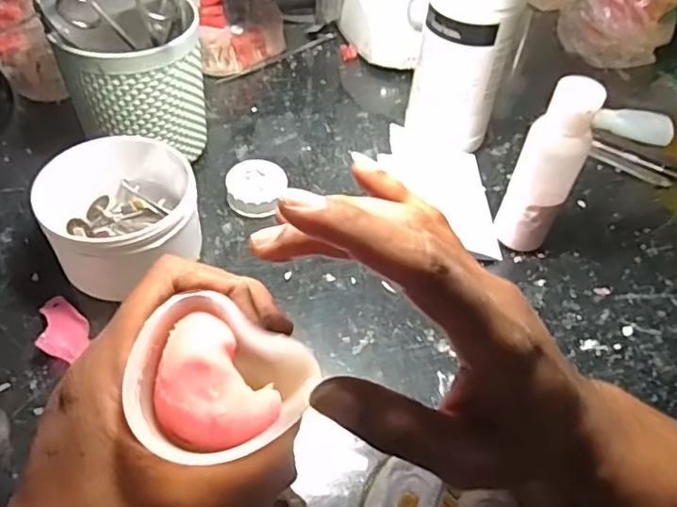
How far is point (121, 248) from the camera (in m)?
0.338
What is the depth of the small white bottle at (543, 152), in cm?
38.0
